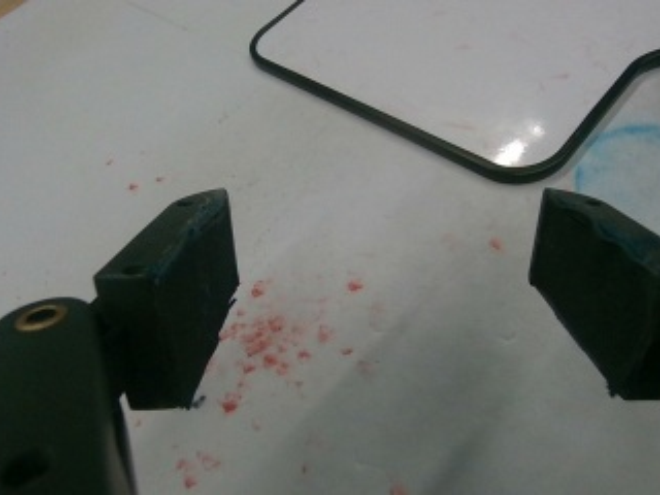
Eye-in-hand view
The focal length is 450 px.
**Question:** closer one? the point at (116, 130) / the point at (403, 145)
[a] the point at (403, 145)
[b] the point at (116, 130)
**Answer:** a

**Question:** closer one? the point at (642, 95) / the point at (227, 444)
[a] the point at (642, 95)
[b] the point at (227, 444)
**Answer:** b

**Question:** closer one? the point at (265, 207) / the point at (595, 467)
[a] the point at (265, 207)
[b] the point at (595, 467)
**Answer:** b

**Question:** If I'm looking through this camera, how far away is the point at (450, 271)?
[a] 8.2 cm
[b] 13.6 cm
**Answer:** b

**Question:** How long would a straight line from the point at (642, 95) to the point at (403, 145) be?
[a] 4.4 cm
[b] 8.6 cm
[c] 3.1 cm
[d] 6.1 cm
**Answer:** b

